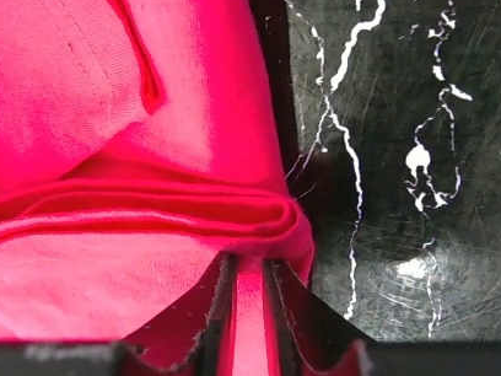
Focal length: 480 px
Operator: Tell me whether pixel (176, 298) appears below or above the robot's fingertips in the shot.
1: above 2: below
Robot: 2
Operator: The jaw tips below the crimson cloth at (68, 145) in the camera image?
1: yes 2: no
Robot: 1
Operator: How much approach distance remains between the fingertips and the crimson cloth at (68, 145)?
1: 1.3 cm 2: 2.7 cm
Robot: 2
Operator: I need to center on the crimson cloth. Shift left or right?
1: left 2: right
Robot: 1
